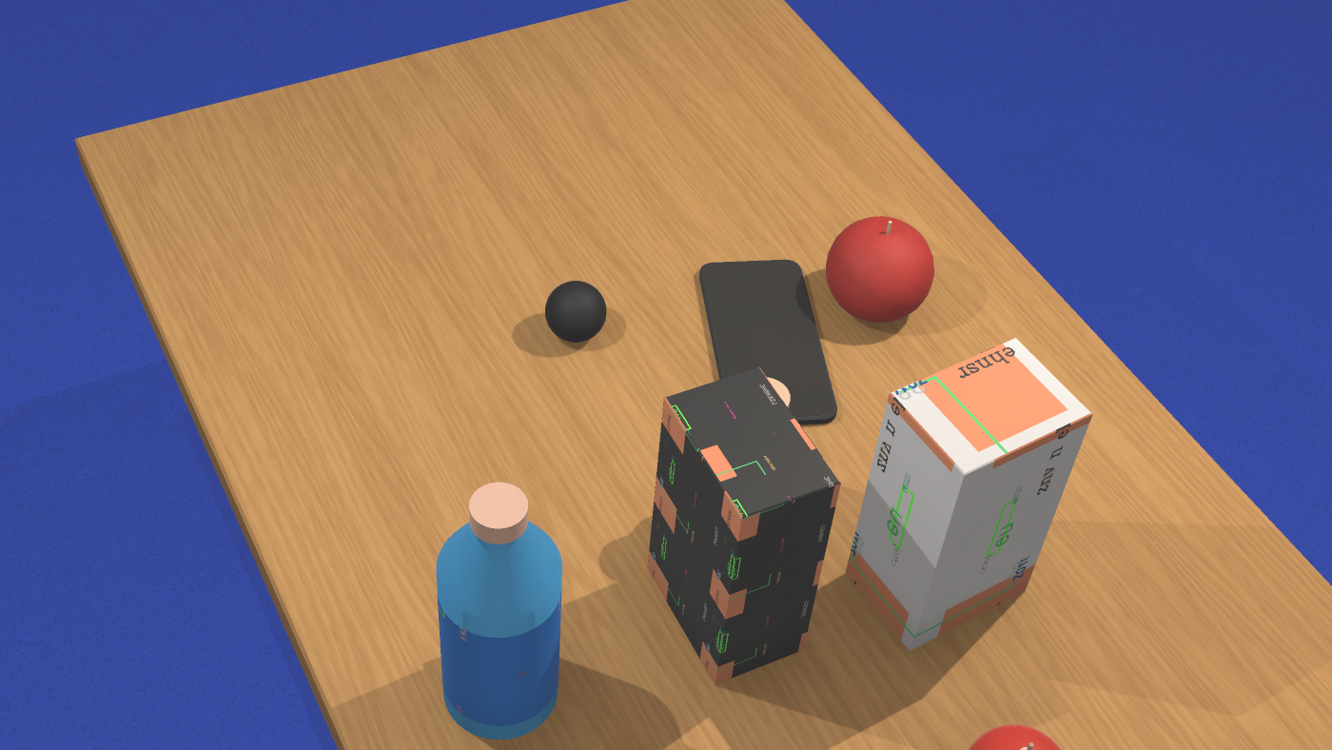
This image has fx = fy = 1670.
the phone at <769, 331> distance from lens: 1.180 m
true distance the box at <964, 490> to the surface at <686, 562>: 0.170 m
the bottle at <499, 617> depth estimate: 0.867 m
distance camera to the box at <964, 490>: 0.904 m
the surface at <1008, 580>/the surface at <24, 505> closer to camera: the surface at <1008, 580>
distance camera to the ball at <576, 311>: 1.141 m
the bottle at <499, 617> ↔ the ball at <576, 311> distance: 0.323 m
the surface at <1008, 580> / the phone at <769, 331> distance: 0.260 m
